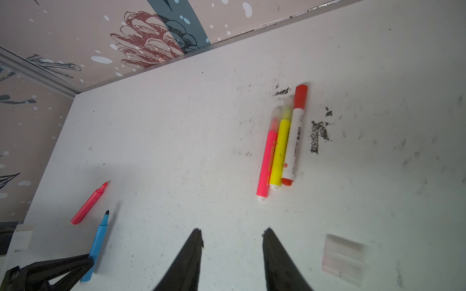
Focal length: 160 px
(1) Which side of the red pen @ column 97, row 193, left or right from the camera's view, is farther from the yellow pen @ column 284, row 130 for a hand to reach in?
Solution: left
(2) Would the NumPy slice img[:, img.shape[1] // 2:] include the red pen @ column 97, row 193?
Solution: no
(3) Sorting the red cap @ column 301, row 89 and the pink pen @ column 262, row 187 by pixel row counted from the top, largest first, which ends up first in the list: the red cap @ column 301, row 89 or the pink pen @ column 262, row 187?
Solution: the pink pen
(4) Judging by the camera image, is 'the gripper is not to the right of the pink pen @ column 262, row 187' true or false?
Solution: true
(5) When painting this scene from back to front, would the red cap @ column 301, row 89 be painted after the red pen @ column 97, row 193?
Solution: yes
